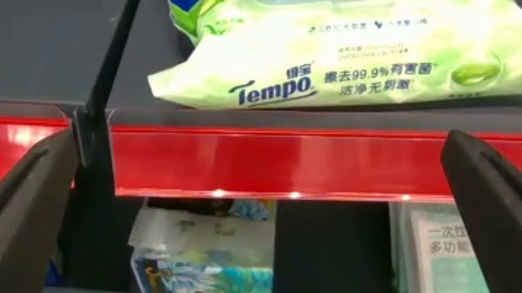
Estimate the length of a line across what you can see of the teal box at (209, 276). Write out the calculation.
Physical span ≈ 13.4 cm
Edge pixels: (135, 275), (272, 277)
Apparent span = √((272 - 135)² + (277 - 275)²) = 137 px
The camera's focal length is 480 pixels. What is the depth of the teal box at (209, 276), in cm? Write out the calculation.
Distance from the camera = focal length × physical span / apparent span = 480 × 13.4 / 137 = 46.9 cm
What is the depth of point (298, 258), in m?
0.650
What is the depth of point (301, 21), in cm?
21.9
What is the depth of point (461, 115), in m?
0.237
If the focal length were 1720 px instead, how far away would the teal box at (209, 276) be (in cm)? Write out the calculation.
Distance from the camera = focal length × physical span / apparent span = 1720 × 13.4 / 137 = 168.2 cm
